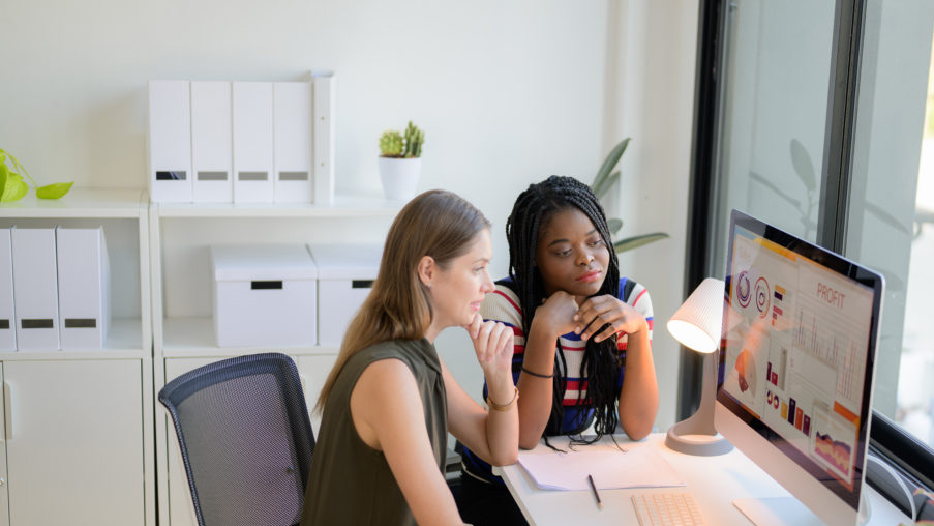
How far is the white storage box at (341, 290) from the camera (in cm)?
302.1
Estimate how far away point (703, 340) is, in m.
2.205
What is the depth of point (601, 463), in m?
2.174
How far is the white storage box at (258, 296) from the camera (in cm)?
297.7
